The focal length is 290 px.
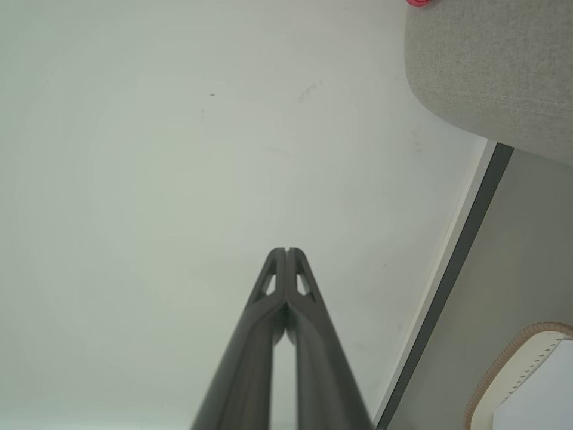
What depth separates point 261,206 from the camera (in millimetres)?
603

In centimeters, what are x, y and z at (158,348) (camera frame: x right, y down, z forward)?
(-34.6, 35.8, 74.8)

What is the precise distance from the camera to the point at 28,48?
478 millimetres

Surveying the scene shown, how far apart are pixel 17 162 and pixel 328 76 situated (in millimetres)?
603

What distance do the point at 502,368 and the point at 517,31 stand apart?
398 mm

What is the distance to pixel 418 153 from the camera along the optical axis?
1.868 feet

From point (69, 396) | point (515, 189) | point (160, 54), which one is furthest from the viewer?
point (69, 396)

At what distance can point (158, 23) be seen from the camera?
1.567ft

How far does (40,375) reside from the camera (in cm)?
76.5

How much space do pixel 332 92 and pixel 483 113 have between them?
0.31 metres

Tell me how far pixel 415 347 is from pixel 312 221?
0.49 m

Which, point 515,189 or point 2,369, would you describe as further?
point 2,369

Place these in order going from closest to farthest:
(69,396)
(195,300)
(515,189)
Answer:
(515,189)
(195,300)
(69,396)

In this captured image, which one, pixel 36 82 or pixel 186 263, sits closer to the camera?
pixel 36 82

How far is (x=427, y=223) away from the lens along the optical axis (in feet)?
2.06

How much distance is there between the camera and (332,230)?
62.7 cm

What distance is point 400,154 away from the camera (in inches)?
22.40

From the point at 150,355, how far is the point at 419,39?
2.910ft

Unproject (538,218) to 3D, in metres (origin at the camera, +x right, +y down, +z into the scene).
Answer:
(0.470, 0.006, 0.522)

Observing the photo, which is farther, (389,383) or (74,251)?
(389,383)

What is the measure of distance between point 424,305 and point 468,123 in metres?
0.55

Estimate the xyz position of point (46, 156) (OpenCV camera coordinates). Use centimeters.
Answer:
(-45.4, -11.0, 54.8)

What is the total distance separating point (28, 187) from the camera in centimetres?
56.8
